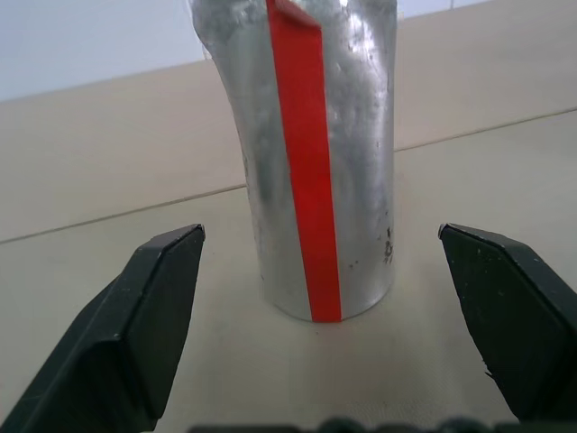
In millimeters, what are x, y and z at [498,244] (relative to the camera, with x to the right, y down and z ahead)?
(46, 6, 78)

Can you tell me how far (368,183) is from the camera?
104 mm

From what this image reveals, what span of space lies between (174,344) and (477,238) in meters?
0.074

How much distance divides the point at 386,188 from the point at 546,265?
49 millimetres

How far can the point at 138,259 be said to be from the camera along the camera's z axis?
7.4cm

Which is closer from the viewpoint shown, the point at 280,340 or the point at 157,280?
the point at 157,280

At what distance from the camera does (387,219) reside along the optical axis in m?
0.117

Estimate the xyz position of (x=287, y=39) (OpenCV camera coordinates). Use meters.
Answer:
(0.000, -0.042, 0.082)

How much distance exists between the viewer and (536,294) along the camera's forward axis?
0.212ft

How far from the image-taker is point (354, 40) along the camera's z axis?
84 millimetres

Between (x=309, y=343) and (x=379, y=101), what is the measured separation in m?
0.077

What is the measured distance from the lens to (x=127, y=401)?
6.3 centimetres

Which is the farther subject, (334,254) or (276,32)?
(334,254)

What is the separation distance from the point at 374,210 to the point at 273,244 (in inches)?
1.33

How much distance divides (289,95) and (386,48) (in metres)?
0.029

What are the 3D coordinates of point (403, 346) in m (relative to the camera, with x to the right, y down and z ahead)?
(0.035, 0.039, 0.108)

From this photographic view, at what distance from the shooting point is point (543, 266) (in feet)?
0.233

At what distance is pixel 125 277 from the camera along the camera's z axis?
2.68 inches

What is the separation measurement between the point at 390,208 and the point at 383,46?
5.0 cm

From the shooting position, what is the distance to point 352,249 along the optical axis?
11.3cm
